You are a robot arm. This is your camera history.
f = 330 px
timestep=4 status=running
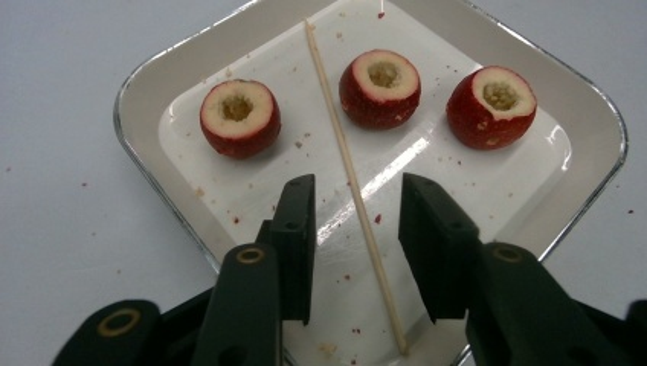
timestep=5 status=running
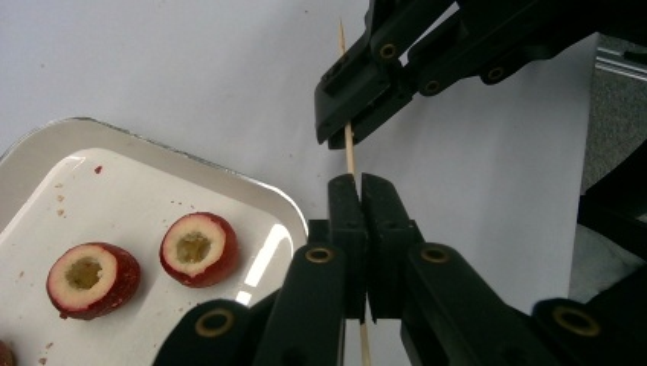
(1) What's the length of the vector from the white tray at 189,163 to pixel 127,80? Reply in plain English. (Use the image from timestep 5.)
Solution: Measured point to point, the white tray at 189,163 and pixel 127,80 are 8.2 centimetres apart.
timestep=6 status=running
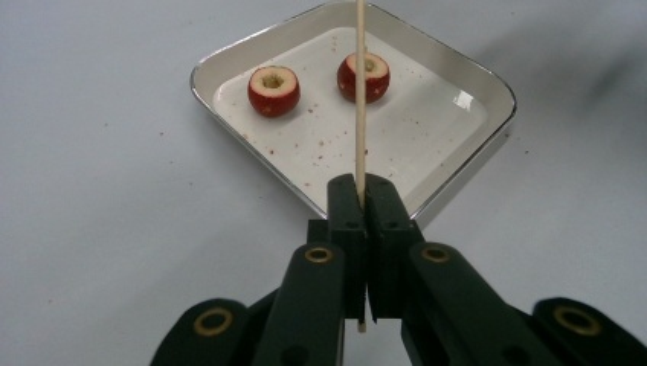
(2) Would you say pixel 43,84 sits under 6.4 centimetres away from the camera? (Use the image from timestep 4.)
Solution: No
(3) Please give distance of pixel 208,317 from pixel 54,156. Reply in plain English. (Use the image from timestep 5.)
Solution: The distance separating pixel 208,317 and pixel 54,156 is roughly 16.2 centimetres.
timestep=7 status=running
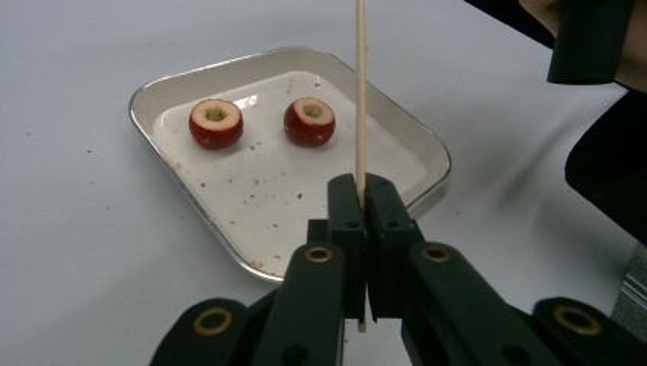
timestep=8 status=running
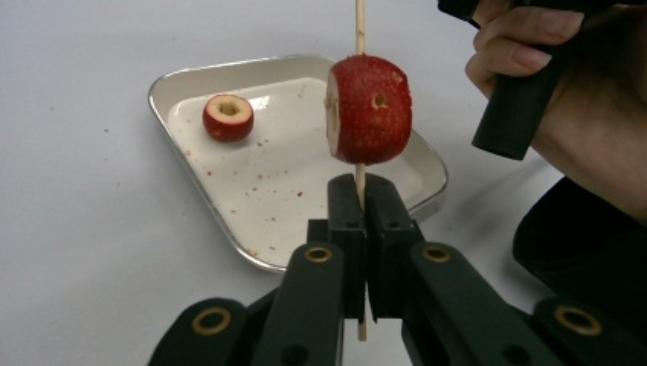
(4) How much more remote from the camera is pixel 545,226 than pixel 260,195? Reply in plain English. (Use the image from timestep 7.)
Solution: The distance from the camera to pixel 545,226 minus the distance to pixel 260,195 comes out to 3.6 centimetres.
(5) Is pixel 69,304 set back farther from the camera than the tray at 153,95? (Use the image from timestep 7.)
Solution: No
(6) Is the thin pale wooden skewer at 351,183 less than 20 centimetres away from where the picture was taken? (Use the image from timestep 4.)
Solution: Yes
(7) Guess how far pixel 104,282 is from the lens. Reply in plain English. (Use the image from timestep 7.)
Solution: The camera is separated from pixel 104,282 by 13.6 centimetres.
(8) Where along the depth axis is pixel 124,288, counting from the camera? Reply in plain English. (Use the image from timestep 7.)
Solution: Pixel 124,288 lies at roughly 13.6 centimetres from the camera.
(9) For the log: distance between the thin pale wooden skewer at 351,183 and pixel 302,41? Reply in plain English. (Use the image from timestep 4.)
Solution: The thin pale wooden skewer at 351,183 and pixel 302,41 sit about 7.8 centimetres from each other.
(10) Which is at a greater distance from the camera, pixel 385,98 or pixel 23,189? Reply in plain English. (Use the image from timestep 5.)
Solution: Given pixel 385,98 and pixel 23,189, the farther one from the lens is pixel 23,189.
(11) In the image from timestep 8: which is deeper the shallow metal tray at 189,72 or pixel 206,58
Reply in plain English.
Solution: Measured from the camera, the farther of the shallow metal tray at 189,72 and pixel 206,58 is pixel 206,58.
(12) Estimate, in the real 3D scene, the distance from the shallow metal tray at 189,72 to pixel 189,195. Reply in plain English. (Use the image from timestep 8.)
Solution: As the crow flies, the shallow metal tray at 189,72 to pixel 189,195 is 8.6 centimetres.
